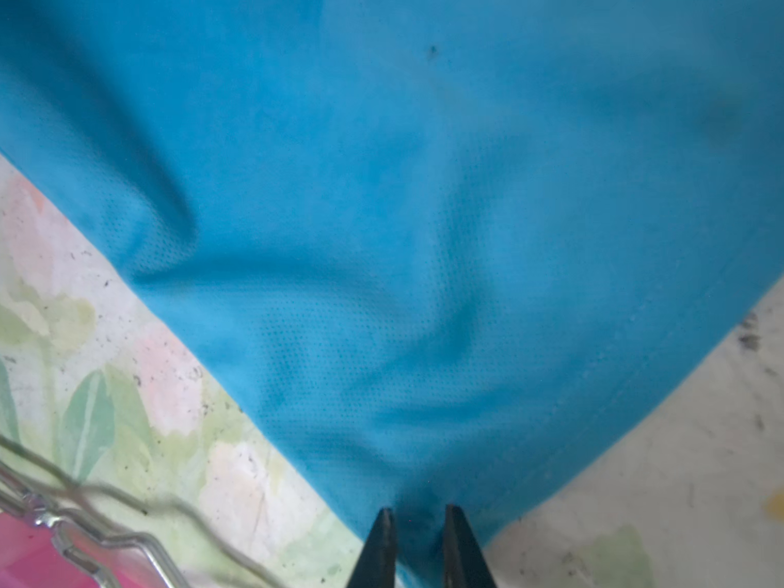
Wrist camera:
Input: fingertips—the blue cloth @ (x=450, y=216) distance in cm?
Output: 7.7
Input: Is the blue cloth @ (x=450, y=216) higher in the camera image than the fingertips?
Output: yes
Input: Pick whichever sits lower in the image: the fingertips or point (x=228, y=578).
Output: point (x=228, y=578)
